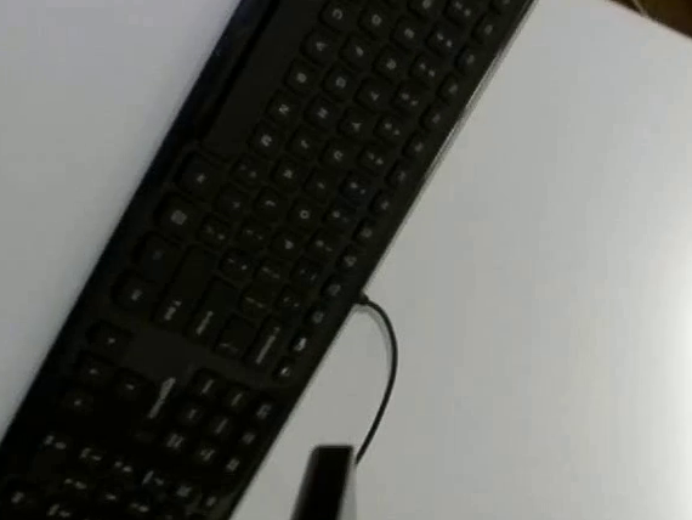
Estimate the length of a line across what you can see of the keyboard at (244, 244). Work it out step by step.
True size ≈ 13.5 cm
Edges: (140, 184), (353, 308)
Size in the image = √((353 - 140)² + (308 - 184)²) = 246 px
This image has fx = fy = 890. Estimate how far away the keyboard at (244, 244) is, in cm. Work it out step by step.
Distance from the camera = focal length · true size / size in the image = 890 · 13.5 / 246 = 48.8 cm
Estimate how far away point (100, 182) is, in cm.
46.1
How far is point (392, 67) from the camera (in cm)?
48.7
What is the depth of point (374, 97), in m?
0.49
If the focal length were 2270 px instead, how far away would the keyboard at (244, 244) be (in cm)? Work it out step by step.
Distance from the camera = focal length · true size / size in the image = 2270 · 13.5 / 246 = 124.6 cm
